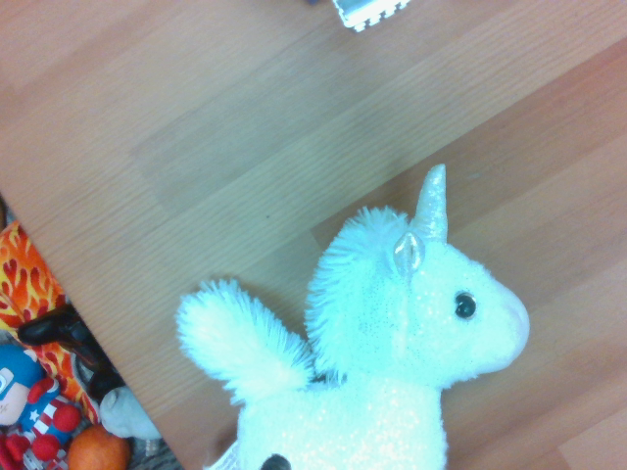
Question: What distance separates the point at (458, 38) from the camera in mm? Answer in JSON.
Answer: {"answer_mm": 289}

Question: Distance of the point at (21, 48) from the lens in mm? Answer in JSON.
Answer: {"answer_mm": 295}

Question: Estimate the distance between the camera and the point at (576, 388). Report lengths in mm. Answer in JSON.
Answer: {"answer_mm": 305}

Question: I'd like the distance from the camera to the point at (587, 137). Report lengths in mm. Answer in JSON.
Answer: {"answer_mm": 292}

